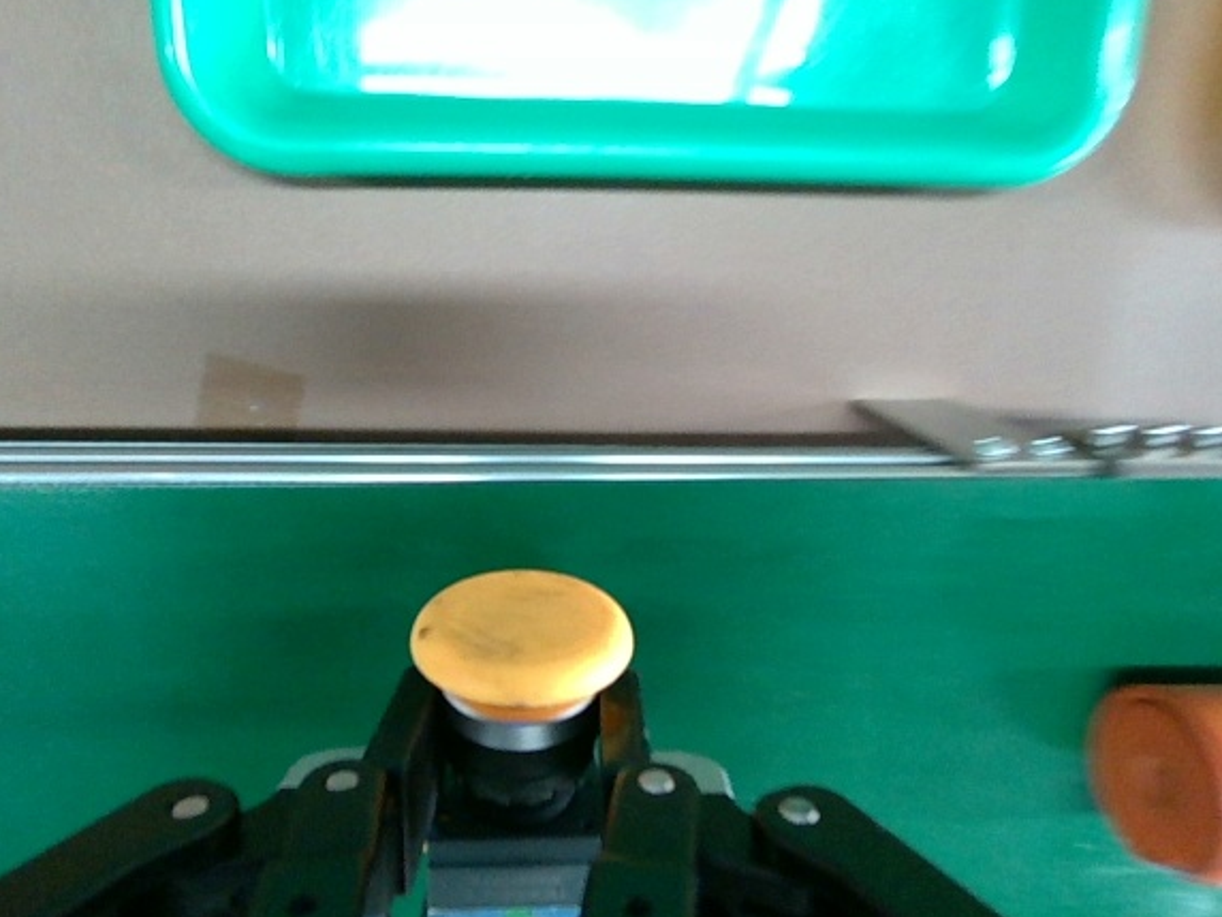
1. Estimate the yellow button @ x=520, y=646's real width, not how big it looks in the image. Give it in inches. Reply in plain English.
The real-world width of the yellow button @ x=520, y=646 is close to 1.5 inches.
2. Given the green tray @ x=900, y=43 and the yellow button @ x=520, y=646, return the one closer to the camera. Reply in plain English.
When the green tray @ x=900, y=43 and the yellow button @ x=520, y=646 are compared by distance to the camera, the closer is the yellow button.
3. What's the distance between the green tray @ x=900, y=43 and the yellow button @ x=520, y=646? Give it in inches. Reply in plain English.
Taking depth into account, the green tray @ x=900, y=43 and the yellow button @ x=520, y=646 are 8.0 inches apart.
